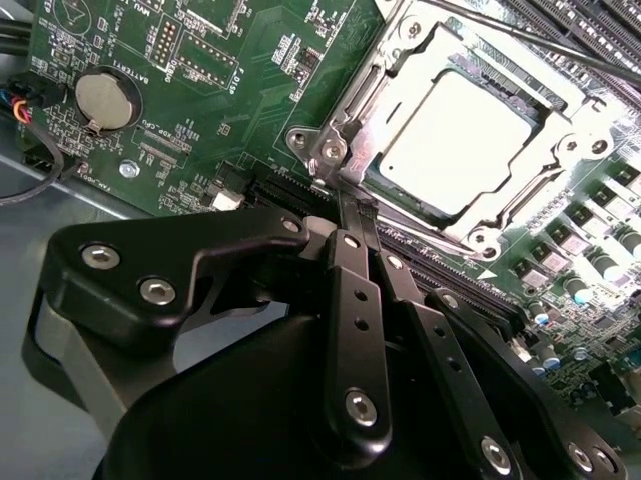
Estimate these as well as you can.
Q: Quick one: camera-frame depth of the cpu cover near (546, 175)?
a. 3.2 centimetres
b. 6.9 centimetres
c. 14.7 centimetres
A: c
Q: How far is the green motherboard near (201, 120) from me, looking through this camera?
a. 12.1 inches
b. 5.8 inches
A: b
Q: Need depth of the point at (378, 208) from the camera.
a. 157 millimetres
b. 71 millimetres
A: a
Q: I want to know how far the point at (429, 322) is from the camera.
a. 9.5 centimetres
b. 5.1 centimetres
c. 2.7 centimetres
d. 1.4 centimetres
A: a
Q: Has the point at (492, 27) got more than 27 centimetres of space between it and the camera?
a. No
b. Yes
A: a
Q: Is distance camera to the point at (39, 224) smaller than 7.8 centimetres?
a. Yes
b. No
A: b
